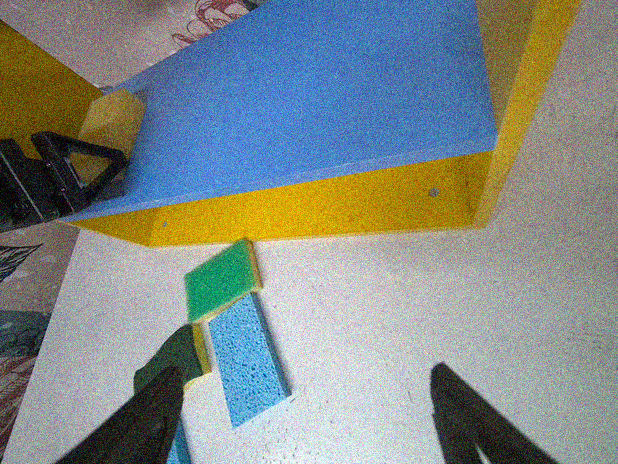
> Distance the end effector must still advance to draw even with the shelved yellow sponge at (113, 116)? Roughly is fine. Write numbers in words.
twenty-six centimetres
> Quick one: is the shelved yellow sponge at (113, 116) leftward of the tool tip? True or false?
true
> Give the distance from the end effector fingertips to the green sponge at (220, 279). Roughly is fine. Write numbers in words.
twenty-eight centimetres
